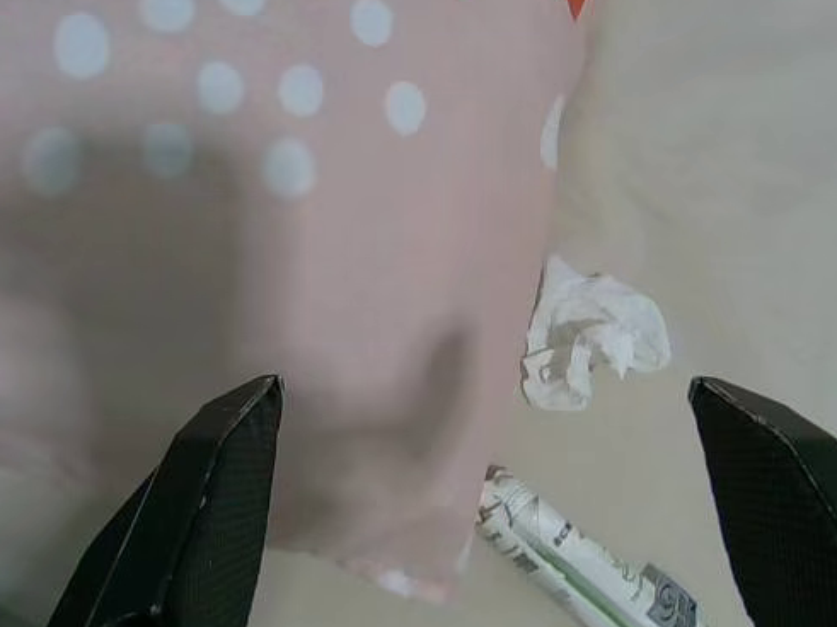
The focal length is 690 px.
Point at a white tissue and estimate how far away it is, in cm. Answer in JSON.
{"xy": [592, 322], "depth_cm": 29.0}
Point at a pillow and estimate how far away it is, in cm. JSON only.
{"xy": [210, 149], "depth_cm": 14.8}
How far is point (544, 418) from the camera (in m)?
0.27
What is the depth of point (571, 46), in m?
0.26
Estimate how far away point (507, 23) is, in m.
0.21
